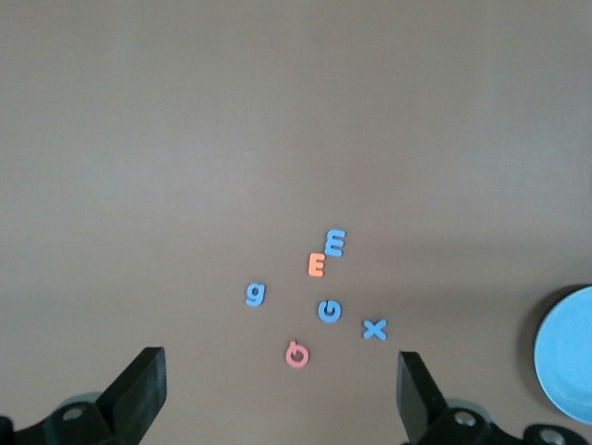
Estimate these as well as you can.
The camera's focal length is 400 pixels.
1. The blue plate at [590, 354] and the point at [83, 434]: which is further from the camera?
blue plate at [590, 354]
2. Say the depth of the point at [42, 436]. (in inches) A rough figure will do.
4
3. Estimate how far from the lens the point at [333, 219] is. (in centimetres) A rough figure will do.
57
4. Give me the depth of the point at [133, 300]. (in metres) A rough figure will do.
0.59
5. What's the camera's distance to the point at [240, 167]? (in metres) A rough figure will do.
0.57
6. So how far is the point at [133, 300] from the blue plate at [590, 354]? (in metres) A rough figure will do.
0.67
